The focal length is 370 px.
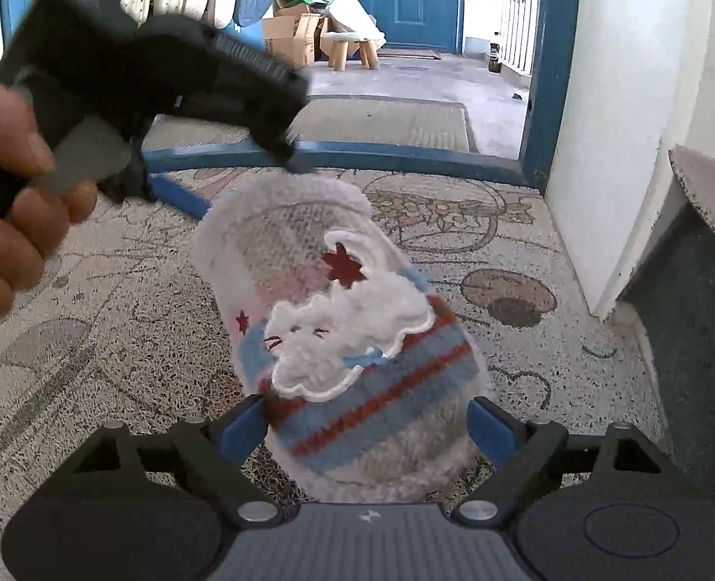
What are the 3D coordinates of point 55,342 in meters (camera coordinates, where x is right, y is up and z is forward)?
(-0.244, -0.037, 0.229)

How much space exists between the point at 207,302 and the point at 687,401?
12.80 inches

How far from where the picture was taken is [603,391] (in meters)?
0.19

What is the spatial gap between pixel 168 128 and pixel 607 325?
101.1cm

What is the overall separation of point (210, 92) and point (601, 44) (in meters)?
0.32

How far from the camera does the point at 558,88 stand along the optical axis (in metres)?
0.32

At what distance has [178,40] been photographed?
0.10m

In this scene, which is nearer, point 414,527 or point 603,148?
point 414,527

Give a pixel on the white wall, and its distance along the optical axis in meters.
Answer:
[616,141], 0.221 meters

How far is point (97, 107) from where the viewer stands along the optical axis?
0.361 feet

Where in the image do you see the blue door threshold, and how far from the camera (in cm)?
(415, 154), 42.0 cm

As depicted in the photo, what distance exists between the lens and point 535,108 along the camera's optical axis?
14.05 inches

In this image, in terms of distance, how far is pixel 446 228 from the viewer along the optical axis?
1.048 feet

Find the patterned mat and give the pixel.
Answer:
[114, 328]

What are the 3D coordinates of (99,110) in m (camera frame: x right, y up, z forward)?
(-0.103, 0.074, 0.111)

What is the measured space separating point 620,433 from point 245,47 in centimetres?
17.2

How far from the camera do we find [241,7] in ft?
2.54

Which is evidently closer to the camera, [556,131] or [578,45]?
[578,45]

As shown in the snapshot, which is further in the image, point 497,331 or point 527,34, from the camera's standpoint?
point 527,34

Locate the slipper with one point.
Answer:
(335,328)

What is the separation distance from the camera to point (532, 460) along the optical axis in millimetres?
69
